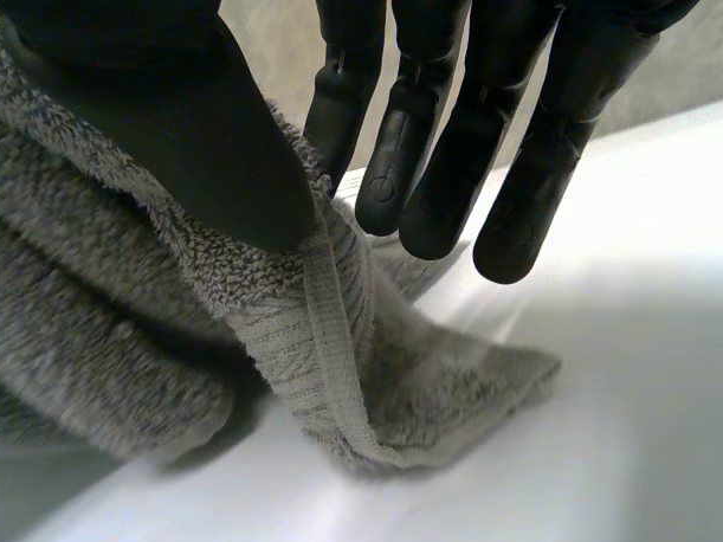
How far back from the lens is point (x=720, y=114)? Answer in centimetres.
41.9 centimetres
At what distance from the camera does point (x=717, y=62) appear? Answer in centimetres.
47.4 centimetres
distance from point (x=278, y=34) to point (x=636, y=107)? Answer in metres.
0.515 metres
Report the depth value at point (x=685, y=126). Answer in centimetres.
42.9 centimetres
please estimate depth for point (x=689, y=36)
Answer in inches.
18.8 inches
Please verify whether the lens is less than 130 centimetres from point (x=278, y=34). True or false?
True
